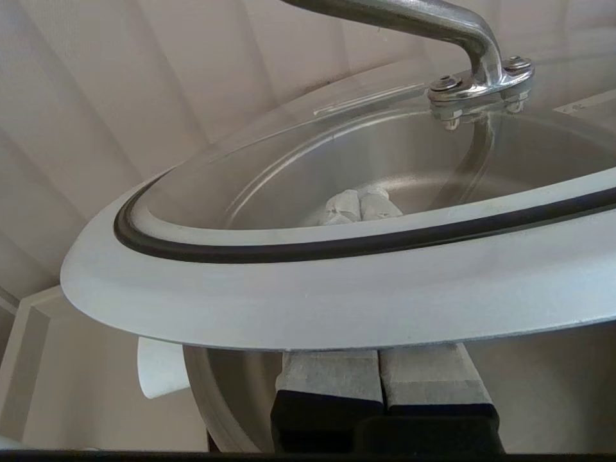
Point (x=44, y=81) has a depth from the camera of 33.3 cm.
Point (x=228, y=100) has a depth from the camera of 37.8 cm.
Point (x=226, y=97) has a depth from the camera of 37.5 cm.
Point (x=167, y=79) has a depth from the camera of 35.3 cm.
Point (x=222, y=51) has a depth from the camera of 34.7 cm.
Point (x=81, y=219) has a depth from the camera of 42.6 cm.
